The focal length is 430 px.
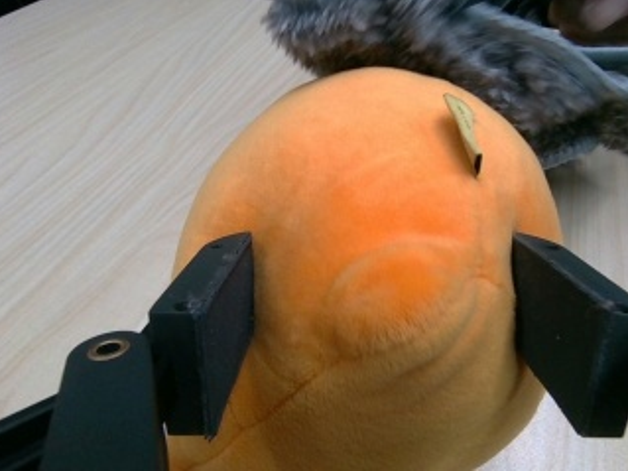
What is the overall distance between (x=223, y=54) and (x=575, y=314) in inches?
14.47

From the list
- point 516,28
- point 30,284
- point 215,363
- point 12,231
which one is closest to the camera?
point 215,363

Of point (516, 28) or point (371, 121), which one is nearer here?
point (371, 121)

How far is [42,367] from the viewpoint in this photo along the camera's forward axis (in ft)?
0.589

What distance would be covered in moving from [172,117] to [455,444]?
28.4cm

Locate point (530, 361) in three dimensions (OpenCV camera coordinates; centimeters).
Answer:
(4.4, 2.5, 8.3)

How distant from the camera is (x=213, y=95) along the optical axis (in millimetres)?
324

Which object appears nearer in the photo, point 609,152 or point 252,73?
point 609,152

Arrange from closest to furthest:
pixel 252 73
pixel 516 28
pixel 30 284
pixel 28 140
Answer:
pixel 516 28, pixel 30 284, pixel 28 140, pixel 252 73

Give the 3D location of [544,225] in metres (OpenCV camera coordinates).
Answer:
(0.054, -0.002, 0.097)

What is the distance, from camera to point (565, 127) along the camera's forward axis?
0.138 metres

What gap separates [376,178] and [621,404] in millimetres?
57

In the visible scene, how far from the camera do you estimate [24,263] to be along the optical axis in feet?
0.724

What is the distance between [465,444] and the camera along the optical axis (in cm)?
8.5

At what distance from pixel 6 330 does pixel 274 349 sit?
16.4 centimetres

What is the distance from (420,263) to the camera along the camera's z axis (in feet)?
0.258

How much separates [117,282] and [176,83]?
0.636 feet

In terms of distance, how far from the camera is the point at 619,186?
22.8 cm

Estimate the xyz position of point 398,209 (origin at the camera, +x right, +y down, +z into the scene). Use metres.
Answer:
(0.017, -0.005, 0.083)

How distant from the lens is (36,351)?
0.607ft

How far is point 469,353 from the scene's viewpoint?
0.081 meters

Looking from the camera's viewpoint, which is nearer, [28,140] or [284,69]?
[28,140]
